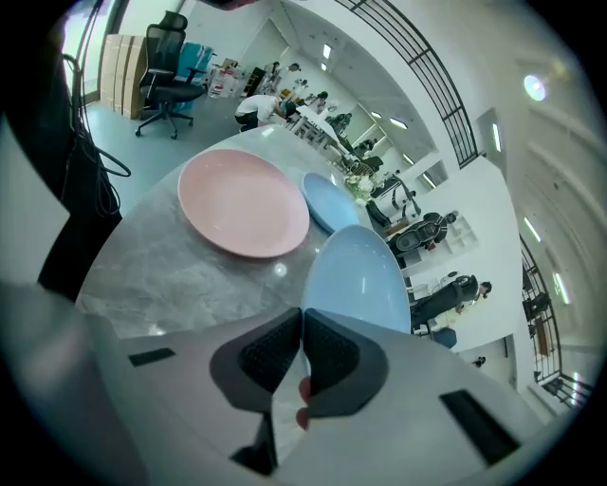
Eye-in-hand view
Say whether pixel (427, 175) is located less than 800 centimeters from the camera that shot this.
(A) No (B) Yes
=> (B) Yes
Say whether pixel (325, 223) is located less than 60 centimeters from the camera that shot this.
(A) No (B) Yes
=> (B) Yes
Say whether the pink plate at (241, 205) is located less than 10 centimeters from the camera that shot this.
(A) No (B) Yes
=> (A) No
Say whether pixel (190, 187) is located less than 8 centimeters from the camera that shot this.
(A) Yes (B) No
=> (B) No
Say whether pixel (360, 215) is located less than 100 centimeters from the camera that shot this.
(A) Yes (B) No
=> (A) Yes
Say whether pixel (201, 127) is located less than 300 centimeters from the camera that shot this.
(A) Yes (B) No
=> (A) Yes
